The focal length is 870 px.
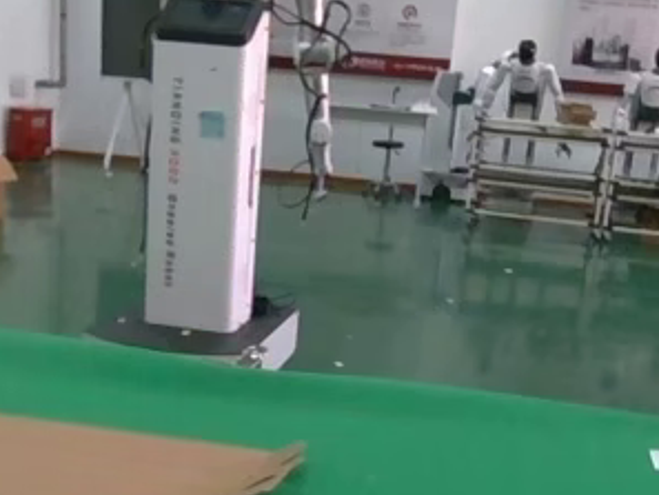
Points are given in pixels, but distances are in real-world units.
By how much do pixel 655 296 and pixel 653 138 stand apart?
4.726ft

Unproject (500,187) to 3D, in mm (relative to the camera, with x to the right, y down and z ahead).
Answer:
(1186, -408, 6091)

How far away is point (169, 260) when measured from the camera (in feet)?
8.546

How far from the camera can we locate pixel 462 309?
159.41 inches

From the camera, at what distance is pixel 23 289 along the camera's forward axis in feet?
12.780

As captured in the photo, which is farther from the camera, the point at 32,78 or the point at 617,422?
the point at 32,78

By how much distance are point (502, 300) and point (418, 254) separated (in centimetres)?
90.7

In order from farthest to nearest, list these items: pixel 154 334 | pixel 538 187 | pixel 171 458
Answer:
pixel 538 187, pixel 154 334, pixel 171 458

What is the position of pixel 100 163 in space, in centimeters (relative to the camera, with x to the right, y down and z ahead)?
(-180.9, -65.7, 703.4)

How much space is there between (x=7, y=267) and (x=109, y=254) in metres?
0.552

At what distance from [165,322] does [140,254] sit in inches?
81.90

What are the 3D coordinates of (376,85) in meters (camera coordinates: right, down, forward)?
(0.346, -1.181, 6.563)

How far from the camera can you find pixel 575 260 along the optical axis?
5.160 metres

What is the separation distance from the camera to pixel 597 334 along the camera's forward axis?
3.809 metres

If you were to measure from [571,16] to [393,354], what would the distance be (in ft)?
12.527

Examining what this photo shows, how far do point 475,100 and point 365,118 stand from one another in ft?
3.020

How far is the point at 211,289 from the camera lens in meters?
2.595

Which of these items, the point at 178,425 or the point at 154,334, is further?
the point at 154,334

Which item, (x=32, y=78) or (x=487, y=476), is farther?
(x=32, y=78)

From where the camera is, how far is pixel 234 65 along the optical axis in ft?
8.139

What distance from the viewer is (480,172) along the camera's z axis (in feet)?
19.794

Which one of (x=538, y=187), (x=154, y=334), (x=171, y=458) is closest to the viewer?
(x=171, y=458)

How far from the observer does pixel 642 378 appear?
3298 mm
